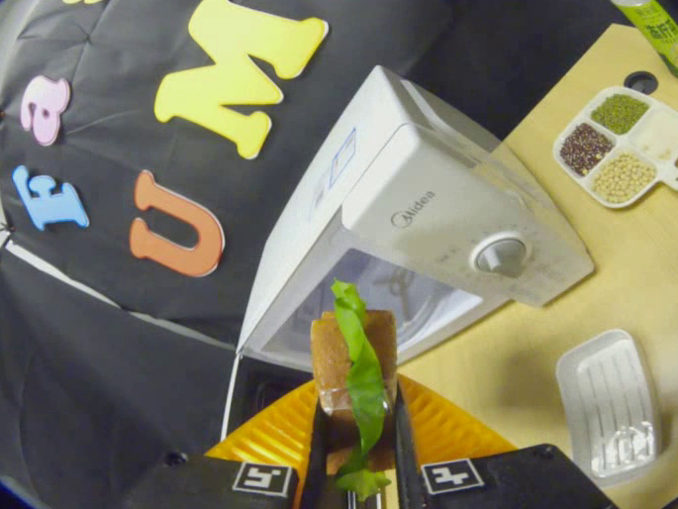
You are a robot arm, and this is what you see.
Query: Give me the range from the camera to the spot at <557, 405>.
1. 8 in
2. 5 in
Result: 1
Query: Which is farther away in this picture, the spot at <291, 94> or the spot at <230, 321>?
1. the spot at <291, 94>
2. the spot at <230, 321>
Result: 2
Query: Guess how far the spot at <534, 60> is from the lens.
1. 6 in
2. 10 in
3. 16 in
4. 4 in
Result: 3
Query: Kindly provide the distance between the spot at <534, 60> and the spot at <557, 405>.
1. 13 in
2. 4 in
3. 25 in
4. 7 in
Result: 3
